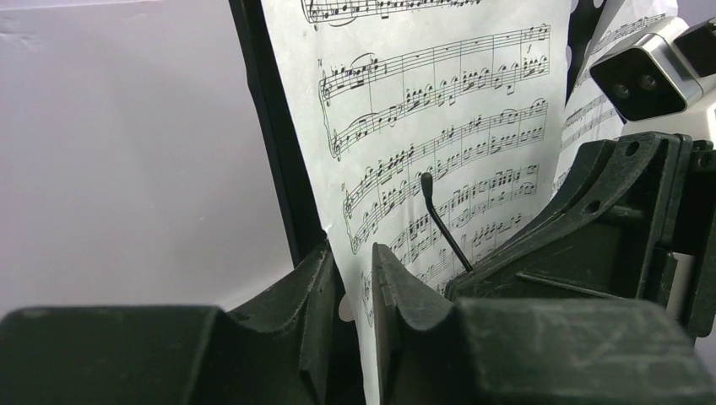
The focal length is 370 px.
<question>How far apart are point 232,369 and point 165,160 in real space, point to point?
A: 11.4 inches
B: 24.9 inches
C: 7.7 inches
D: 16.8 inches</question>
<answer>B</answer>
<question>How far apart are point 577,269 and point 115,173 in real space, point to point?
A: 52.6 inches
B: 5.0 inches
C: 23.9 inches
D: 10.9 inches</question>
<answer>C</answer>
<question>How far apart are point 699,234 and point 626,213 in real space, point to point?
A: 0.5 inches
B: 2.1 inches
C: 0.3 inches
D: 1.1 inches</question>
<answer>D</answer>
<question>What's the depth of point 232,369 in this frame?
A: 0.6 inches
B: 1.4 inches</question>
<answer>B</answer>
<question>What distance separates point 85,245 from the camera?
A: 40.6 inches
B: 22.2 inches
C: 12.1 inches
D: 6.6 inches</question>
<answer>B</answer>
